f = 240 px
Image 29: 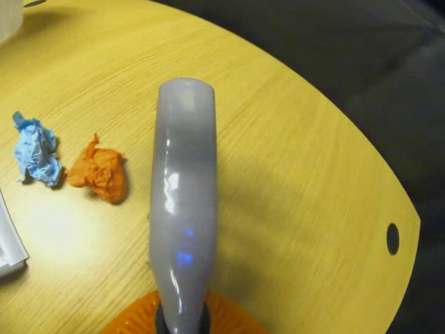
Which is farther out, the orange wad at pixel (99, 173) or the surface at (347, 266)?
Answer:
The surface at (347, 266) is deeper.
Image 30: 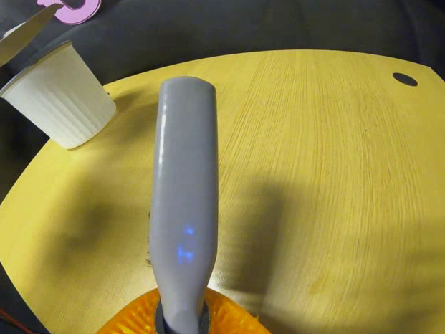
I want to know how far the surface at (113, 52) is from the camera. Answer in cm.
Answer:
I'd estimate 47.9 centimetres.
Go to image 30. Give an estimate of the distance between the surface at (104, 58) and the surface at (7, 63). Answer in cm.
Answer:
It's about 43.2 centimetres.
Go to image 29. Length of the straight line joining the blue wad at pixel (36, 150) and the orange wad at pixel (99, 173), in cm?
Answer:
Roughly 5.3 centimetres in a straight line.
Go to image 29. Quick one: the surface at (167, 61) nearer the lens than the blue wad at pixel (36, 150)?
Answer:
No.
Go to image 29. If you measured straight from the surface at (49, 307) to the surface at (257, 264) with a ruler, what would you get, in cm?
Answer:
Around 15.6 centimetres, point to point.
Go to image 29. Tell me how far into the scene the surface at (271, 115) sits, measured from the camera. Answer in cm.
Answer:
Its depth is about 24.1 centimetres.
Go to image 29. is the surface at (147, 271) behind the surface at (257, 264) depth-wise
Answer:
No.
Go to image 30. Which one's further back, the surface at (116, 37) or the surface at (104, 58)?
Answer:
The surface at (104, 58) sits farther back.
